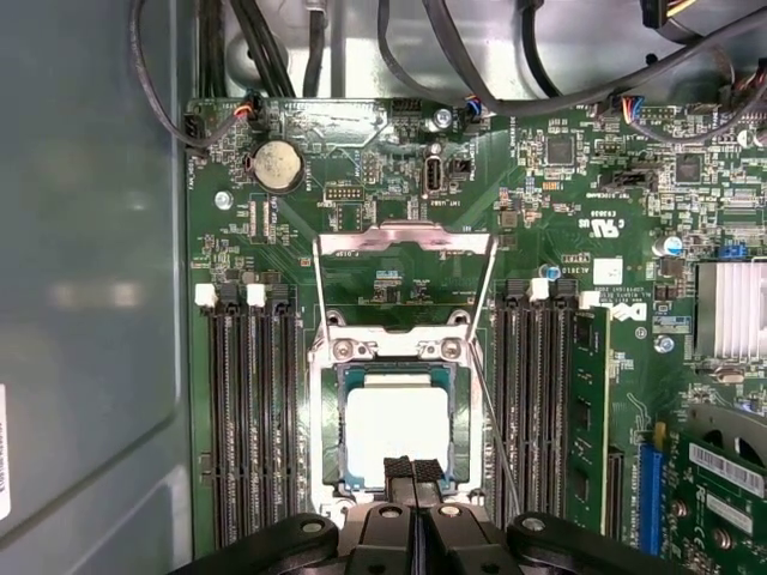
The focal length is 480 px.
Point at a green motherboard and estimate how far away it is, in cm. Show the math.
Pixel: (597, 222)
Opposite edges: (189, 323), (718, 342)
Apparent size = √((718 - 189)² + (342 - 323)²) = 529 px
Physical size ≈ 22.8 cm
Depth = focal length · physical size / apparent size = 480 · 22.8 / 529 = 20.7 cm
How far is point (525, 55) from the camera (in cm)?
21.1
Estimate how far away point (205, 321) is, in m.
0.20
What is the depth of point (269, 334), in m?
0.20
